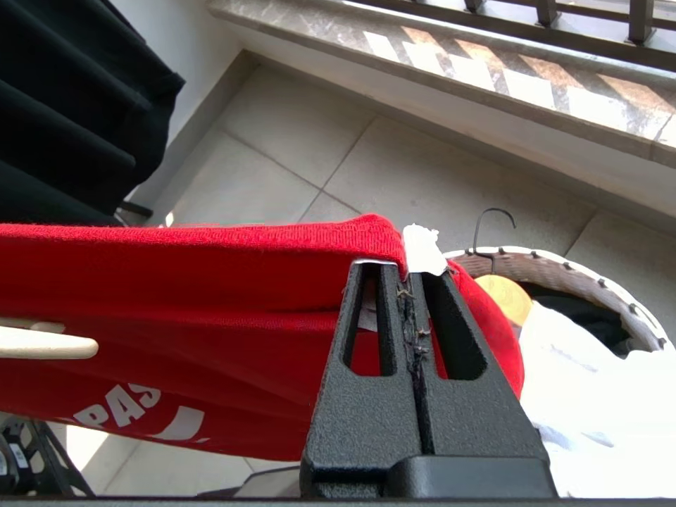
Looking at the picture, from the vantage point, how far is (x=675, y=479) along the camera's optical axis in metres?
0.35

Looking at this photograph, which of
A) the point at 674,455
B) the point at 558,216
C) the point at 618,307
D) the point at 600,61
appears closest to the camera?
the point at 674,455

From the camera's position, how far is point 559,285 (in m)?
0.53

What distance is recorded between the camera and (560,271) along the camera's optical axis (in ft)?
1.67

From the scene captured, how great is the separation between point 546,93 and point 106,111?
63.9 centimetres

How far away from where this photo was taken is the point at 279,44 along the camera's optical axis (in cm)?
125.0

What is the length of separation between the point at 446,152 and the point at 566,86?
40.2cm

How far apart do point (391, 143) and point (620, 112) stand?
607mm

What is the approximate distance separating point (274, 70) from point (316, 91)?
0.838ft

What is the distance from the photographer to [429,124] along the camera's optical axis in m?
1.04

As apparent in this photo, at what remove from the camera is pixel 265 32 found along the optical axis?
3.880 ft

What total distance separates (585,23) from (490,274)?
1.247 ft

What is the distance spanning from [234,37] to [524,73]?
44.40 inches

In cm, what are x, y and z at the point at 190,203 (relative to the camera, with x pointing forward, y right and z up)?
(150.4, -47.8, 16.3)

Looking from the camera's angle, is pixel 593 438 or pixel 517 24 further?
pixel 517 24

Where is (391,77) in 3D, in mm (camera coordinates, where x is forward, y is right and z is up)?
(933, 112, 364)

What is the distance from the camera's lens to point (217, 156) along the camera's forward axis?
1.52m

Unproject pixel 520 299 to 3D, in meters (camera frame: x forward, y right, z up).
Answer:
(0.503, 0.208, -0.052)

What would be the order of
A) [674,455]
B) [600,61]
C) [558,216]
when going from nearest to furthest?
[674,455], [600,61], [558,216]

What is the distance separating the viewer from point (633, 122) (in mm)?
578

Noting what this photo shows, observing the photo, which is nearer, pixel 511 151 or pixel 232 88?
pixel 511 151

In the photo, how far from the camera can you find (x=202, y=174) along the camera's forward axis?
1525 mm

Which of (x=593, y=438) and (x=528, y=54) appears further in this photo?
(x=528, y=54)
